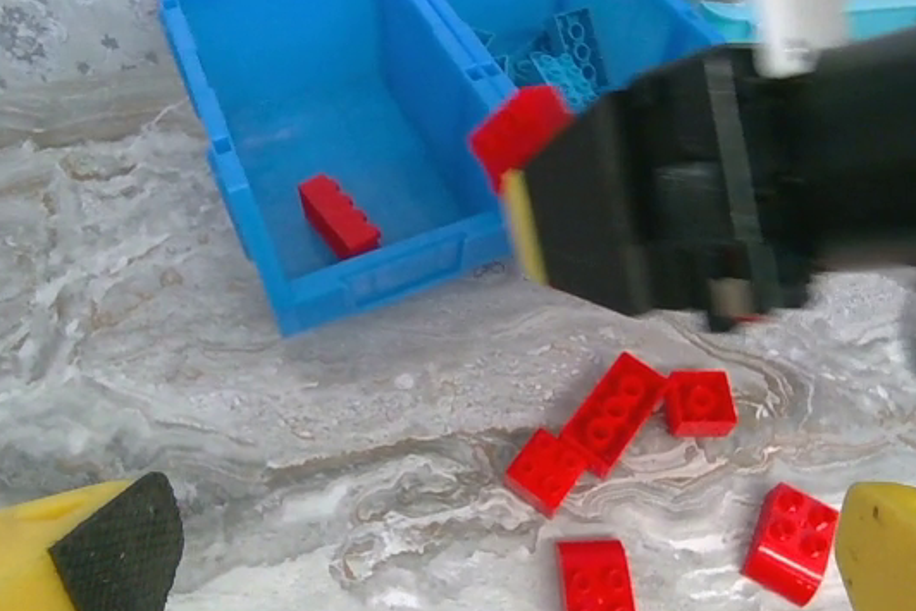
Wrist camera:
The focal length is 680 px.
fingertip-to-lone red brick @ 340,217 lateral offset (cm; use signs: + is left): +9.8
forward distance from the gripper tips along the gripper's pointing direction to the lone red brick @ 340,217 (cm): 31.7
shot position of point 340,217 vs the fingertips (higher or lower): higher
